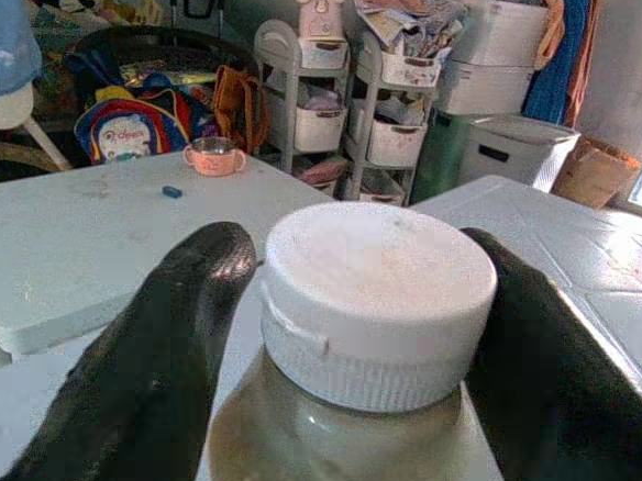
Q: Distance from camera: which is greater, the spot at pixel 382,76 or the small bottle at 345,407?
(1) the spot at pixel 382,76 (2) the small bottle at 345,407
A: (1)
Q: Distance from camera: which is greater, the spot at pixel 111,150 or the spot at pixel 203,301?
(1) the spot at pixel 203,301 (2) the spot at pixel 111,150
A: (2)
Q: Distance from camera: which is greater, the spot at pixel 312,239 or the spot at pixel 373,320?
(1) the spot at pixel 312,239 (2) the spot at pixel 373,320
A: (1)
